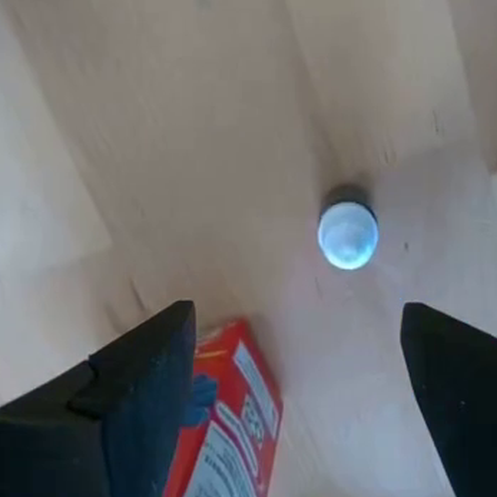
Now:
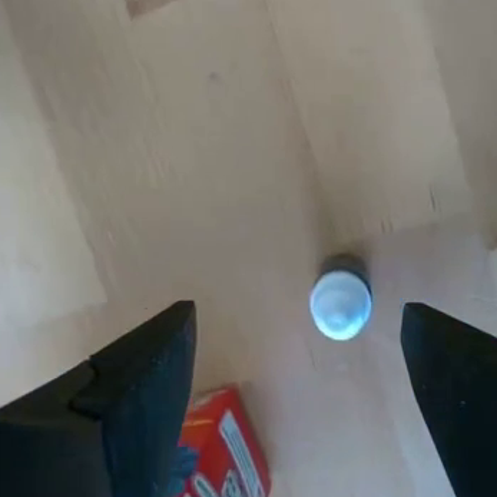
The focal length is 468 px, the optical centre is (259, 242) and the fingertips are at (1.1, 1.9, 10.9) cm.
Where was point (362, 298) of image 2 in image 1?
[369, 228]
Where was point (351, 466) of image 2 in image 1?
[358, 385]
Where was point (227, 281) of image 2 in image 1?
[230, 218]
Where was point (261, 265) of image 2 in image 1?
[264, 200]
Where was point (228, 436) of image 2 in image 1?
[242, 364]
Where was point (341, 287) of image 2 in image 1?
[349, 218]
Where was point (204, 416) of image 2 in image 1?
[218, 347]
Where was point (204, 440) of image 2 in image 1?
[221, 370]
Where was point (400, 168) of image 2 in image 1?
[403, 95]
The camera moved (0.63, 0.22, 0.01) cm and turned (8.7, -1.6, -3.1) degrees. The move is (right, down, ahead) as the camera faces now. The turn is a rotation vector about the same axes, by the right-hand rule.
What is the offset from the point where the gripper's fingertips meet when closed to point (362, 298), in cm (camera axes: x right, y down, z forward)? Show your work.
In image 1: (369, 228)
Lens distortion: small
Without the rotation = (369, 228) rotated by (-8.7, 1.6, 3.1) degrees = (383, 306)
Parallax in x = 383 − 362 = 21 px
Pixels from centre = 383 − 259 = 124 px
Depth = (focal length × move right − pixels from centre × move ahead) / parallax = (468 × 0.63 − 124 × 0.01) / 21 = (294.84 − 1.24) / 21 = 293.6 / 21 = 14.0 cm
Right of the camera = (x − centre x) × depth / focal length = (362 − 259) × 14.0 / 468 = 3.1 cm
Down from the camera = (y − centre y) × depth / focal length = (298 − 242) × 14.0 / 468 = 1.7 cm
Offset = (right, down, depth) − fingertips = (3.1, 1.7, 14.0) − (1.1, 1.9, 10.9) = (2.0, -0.2, 3.1) cm
Between the fingers? no
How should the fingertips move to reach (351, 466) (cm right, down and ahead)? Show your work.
In image 1: (358, 385)
Lens distortion: small
Without the rotation = (358, 385) rotated by (-8.7, 1.6, 3.1) degrees = (368, 474)
Parallax in x = 368 − 351 = 17 px
Pixels from centre = 368 − 259 = 109 px
Depth = (focal length × move right − pixels from centre × move ahead) / parallax = (468 × 0.63 − 109 × 0.01) / 17 = (294.84 − 1.09) / 17 = 293.75 / 17 = 17.3 cm
Right of the camera = (x − centre x) × depth / focal length = (351 − 259) × 17.3 / 468 = 3.4 cm
Down from the camera = (y − centre y) × depth / focal length = (466 − 242) × 17.3 / 468 = 8.3 cm
Offset = (right, down, depth) − fingertips = (3.4, 8.3, 17.3) − (1.1, 1.9, 10.9) = (2.3, 6.4, 6.4) cm
Between the fingers? no
